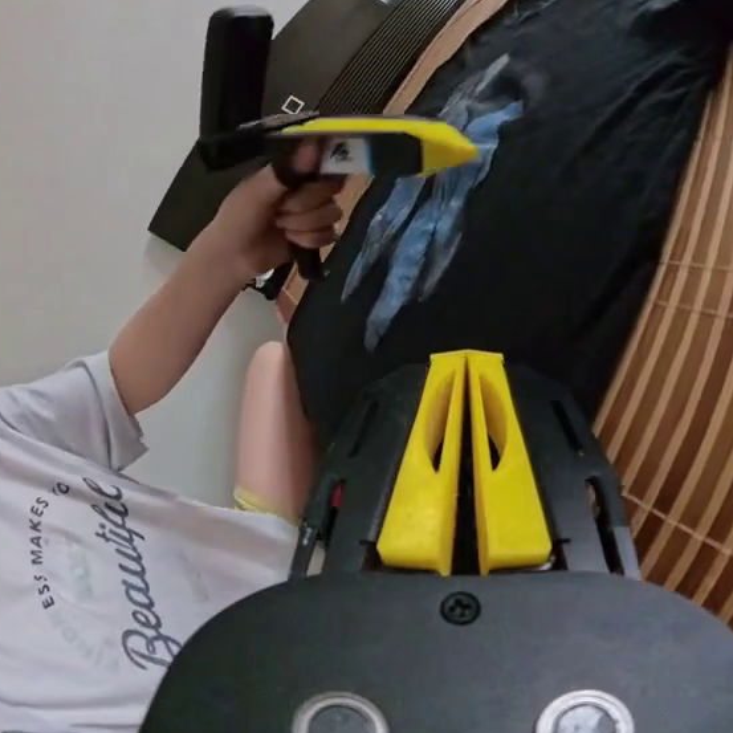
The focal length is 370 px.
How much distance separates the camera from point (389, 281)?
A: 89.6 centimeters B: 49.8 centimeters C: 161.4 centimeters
B
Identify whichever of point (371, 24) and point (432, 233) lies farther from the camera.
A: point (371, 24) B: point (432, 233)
A
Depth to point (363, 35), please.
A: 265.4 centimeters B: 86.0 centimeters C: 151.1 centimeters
C
